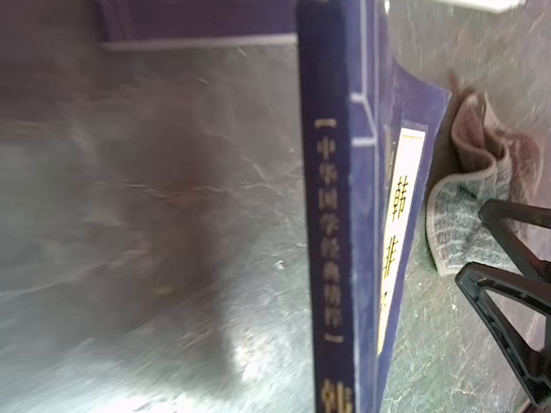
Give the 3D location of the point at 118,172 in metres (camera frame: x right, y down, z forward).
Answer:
(-0.066, -0.013, 0.197)

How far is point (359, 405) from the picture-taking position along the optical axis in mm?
64

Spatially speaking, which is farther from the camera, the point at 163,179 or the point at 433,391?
the point at 433,391

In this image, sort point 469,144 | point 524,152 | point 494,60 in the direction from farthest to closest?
point 494,60, point 469,144, point 524,152

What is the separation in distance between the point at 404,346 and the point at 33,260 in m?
0.26

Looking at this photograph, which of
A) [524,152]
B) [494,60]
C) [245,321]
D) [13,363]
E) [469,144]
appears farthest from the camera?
[494,60]

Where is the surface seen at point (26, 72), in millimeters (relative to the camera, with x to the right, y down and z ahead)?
(-91, -46, 178)

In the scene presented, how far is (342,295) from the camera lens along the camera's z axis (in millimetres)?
63

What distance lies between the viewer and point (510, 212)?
243 mm

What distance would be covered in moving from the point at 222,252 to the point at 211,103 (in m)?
0.07

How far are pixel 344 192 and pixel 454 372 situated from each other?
1.260 ft

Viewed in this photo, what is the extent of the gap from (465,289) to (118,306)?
173 mm

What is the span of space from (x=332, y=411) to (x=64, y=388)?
0.532 ft

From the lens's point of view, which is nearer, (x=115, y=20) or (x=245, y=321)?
(x=115, y=20)

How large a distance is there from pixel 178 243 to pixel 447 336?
27.2cm

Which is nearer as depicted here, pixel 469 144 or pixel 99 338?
pixel 99 338

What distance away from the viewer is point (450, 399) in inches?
14.63

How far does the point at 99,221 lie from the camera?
19.4 cm

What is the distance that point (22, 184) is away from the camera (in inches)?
7.04

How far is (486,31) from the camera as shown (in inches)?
14.33

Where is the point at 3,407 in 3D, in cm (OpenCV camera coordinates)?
(-10.4, 7.4, 17.8)

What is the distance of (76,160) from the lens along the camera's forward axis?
18.8cm

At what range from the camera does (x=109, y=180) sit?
195mm
